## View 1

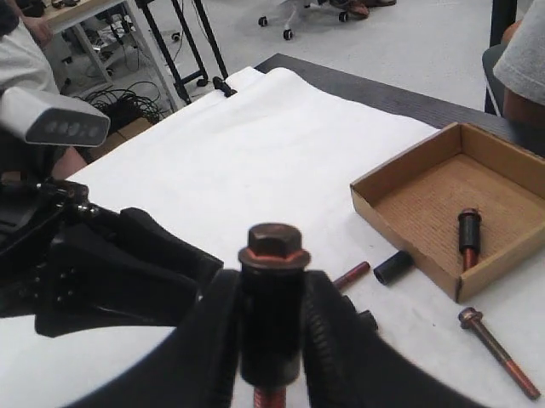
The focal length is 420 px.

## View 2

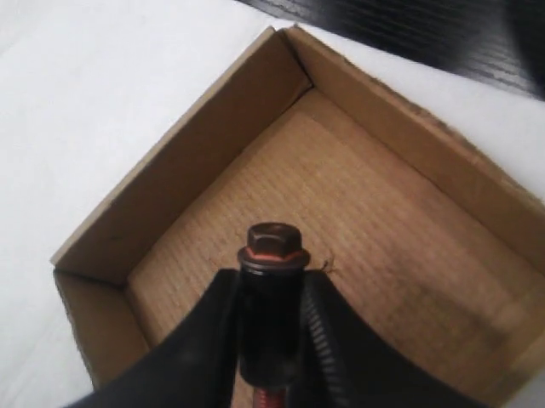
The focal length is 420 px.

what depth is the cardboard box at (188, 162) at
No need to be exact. The cardboard box at (188, 162) sits about 20cm away.
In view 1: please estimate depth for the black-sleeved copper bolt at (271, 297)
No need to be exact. Maybe 10cm.
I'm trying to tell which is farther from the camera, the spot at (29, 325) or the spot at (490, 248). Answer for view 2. My answer is the spot at (29, 325).
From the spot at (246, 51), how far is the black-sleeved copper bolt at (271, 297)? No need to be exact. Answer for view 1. It's about 265cm.
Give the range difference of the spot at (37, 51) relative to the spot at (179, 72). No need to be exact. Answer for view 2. The spot at (37, 51) is 8cm farther back.
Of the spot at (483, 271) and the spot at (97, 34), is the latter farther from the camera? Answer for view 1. yes
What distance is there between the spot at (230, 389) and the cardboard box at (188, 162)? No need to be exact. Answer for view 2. About 12cm, straight-line.
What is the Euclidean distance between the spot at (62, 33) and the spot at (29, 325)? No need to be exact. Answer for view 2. ~23cm
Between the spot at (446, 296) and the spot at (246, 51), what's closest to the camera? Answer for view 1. The spot at (446, 296) is closer to the camera.
